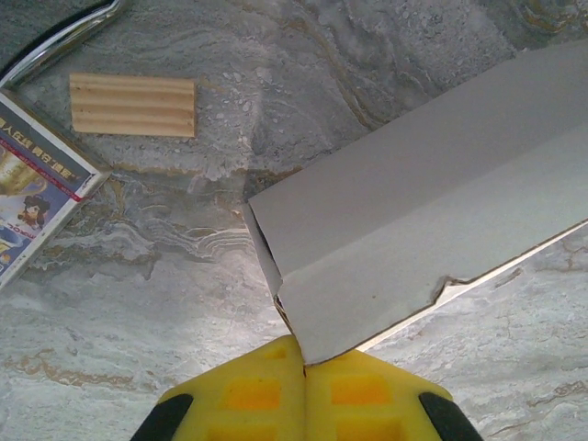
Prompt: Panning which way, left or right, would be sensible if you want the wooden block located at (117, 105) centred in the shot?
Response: Left

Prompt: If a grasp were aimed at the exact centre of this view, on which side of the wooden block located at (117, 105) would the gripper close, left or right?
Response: Right

